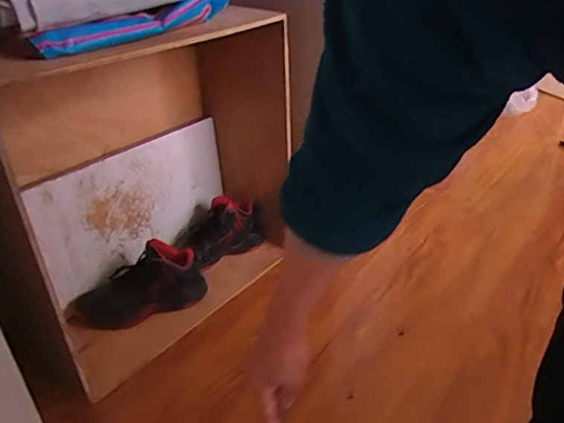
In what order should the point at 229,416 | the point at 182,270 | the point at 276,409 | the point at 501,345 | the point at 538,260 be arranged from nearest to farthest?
the point at 276,409 → the point at 229,416 → the point at 501,345 → the point at 182,270 → the point at 538,260

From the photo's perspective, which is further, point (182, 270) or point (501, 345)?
point (182, 270)

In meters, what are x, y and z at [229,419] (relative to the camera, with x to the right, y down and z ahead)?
(-0.094, 0.377, 0.914)

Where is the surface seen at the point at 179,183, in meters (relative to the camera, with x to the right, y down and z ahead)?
(-0.253, -0.069, 1.277)

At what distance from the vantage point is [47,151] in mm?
1006

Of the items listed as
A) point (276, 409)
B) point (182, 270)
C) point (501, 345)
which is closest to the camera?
point (276, 409)

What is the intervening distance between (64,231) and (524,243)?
1137 millimetres

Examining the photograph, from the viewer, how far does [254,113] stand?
43.95 inches

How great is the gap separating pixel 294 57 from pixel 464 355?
73.0 centimetres

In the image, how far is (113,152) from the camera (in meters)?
1.13

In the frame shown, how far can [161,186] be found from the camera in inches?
48.54

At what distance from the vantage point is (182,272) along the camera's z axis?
1143 mm

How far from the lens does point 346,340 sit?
103.8cm

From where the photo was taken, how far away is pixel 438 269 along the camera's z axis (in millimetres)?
1194

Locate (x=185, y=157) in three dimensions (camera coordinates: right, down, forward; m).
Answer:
(-0.238, -0.133, 1.267)

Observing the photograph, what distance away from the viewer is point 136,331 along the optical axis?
3.607 feet

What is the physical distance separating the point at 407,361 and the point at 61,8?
33.65 inches

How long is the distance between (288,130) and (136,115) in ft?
1.11

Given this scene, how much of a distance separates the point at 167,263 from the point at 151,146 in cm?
27.0

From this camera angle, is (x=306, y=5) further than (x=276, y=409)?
Yes

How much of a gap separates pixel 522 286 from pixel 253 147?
732 millimetres

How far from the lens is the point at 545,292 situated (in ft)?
3.87
